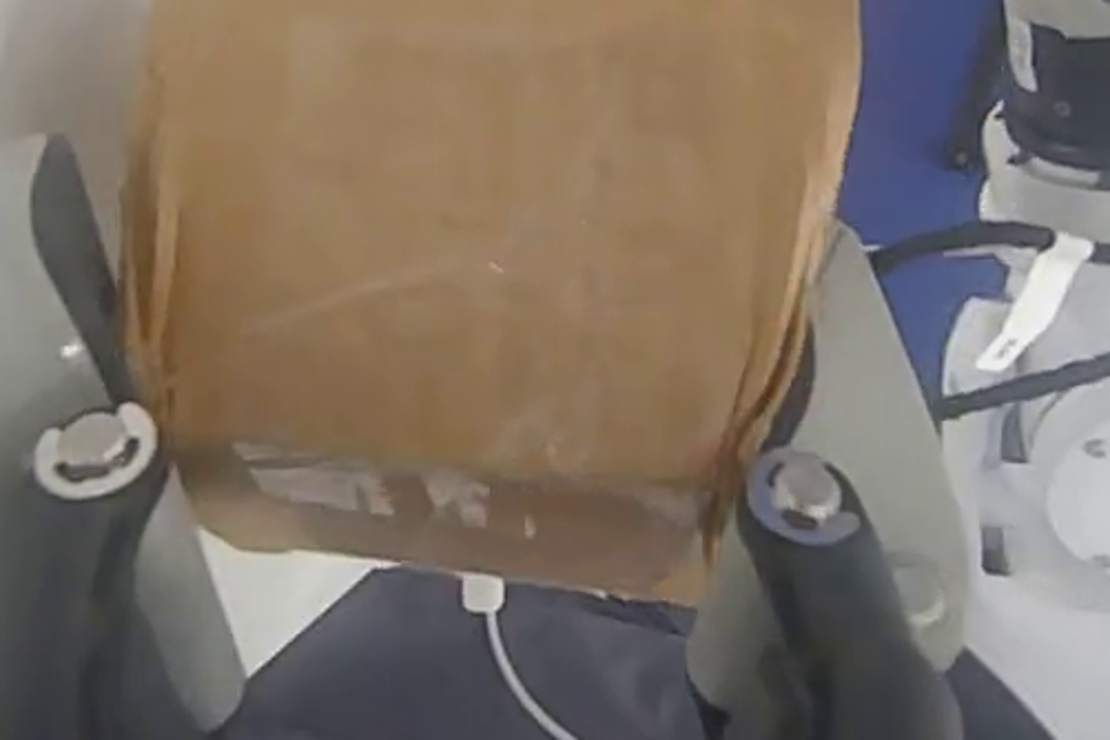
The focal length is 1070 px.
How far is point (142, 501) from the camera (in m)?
0.09
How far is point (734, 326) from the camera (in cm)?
10.6
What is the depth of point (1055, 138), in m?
0.26
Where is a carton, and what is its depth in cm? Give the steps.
Pixel: (490, 178)
Edges: (129, 145), (832, 234)
Size in pixels = √((832 − 129)² + (234 − 145)²) = 709 px
Real size ≈ 7.4 cm
Depth = focal length × real size ÷ size in pixels = 1070 × 7.4 ÷ 709 = 11.2 cm
